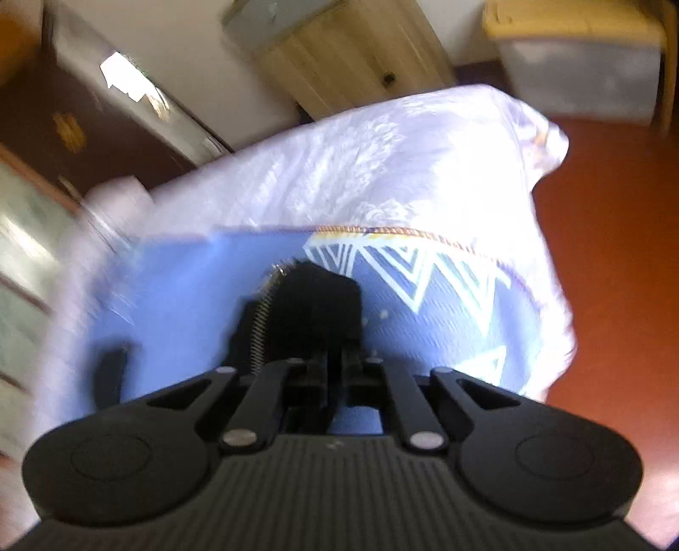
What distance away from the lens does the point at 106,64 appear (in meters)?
1.645

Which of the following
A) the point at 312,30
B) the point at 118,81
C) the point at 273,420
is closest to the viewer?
the point at 273,420

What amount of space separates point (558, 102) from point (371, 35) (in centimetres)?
55.4

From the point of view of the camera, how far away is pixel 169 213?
648 millimetres

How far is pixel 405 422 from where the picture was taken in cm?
6.2

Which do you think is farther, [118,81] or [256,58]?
[118,81]

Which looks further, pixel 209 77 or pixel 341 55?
pixel 209 77

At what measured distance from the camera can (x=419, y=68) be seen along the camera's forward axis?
76.5cm

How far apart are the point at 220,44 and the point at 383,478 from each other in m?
1.608

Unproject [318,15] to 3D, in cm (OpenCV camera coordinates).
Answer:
(-4.9, -66.6, 59.7)

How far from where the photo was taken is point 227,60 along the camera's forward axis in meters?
1.183

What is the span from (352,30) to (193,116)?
1.568m

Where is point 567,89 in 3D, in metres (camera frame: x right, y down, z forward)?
(0.627, -0.516, 0.577)

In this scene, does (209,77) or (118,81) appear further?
(118,81)

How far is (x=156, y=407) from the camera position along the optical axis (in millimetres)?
61

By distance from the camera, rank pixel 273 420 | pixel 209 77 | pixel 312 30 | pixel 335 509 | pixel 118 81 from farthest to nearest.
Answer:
pixel 118 81, pixel 209 77, pixel 312 30, pixel 273 420, pixel 335 509

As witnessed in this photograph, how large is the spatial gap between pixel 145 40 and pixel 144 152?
114.1cm

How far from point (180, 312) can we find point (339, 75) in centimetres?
78.9

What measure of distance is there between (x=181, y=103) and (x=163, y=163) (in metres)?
0.762

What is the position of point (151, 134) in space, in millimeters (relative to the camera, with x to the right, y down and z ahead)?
(-1575, -1208, 2136)

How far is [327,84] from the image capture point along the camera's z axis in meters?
0.840

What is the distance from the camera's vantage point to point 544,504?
33 mm

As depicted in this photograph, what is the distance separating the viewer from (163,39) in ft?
3.600
